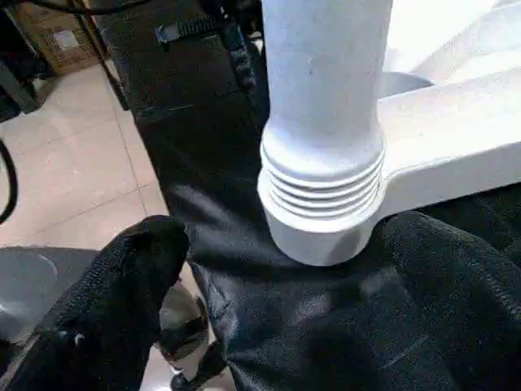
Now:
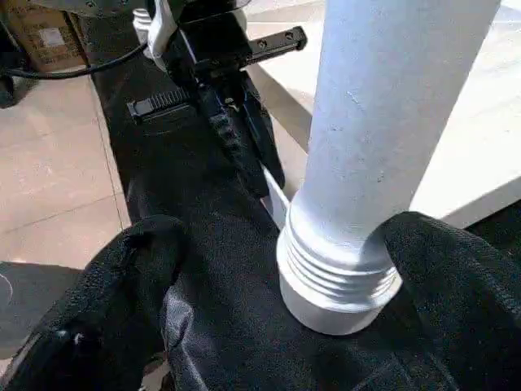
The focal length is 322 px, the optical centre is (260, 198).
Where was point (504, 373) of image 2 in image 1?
on the gripper
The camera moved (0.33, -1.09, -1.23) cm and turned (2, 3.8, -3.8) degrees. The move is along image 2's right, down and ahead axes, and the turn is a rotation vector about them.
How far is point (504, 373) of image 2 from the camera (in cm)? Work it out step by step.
In image 1: it moves with the camera, so can't triangulate
Depth: about 6.0 cm
